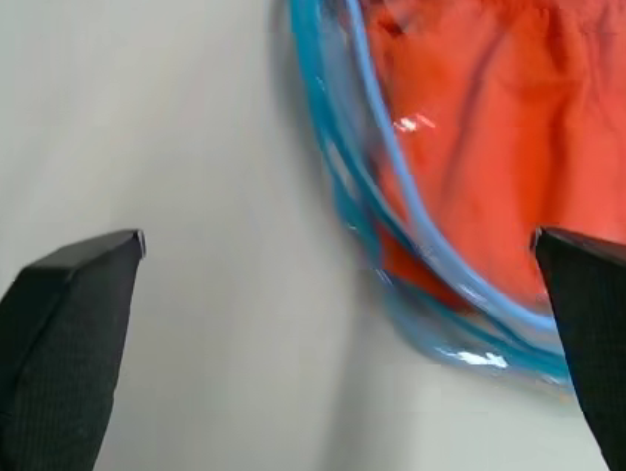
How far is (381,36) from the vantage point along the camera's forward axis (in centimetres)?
20.0

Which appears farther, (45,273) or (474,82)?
(474,82)

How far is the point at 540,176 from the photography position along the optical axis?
0.596ft

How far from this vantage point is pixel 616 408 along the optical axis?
8.1cm

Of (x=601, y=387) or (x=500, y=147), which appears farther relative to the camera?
(x=500, y=147)

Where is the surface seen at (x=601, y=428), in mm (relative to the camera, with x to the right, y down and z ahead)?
(40, 27, 84)

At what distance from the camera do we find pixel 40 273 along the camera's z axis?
73 mm

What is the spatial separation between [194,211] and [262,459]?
3.15 inches

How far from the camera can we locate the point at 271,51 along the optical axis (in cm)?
22.9

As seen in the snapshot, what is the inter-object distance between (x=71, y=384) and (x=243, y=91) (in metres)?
0.165

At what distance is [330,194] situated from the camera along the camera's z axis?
195mm

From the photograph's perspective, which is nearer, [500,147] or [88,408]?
[88,408]

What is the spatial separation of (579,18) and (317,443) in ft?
0.544

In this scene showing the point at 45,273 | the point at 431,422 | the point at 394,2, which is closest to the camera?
the point at 45,273

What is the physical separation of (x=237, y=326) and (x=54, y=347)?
107mm

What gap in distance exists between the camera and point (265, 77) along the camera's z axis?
0.730ft

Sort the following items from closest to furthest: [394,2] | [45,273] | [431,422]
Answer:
[45,273] → [431,422] → [394,2]

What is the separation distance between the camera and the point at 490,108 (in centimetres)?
18.5

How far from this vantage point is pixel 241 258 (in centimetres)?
18.3

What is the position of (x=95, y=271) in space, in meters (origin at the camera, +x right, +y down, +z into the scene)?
(-0.030, 0.005, 0.079)

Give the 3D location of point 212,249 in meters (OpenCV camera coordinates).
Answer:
(-0.032, 0.004, 0.184)

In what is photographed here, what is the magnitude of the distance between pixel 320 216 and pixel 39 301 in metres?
0.130

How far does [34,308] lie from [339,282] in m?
0.122
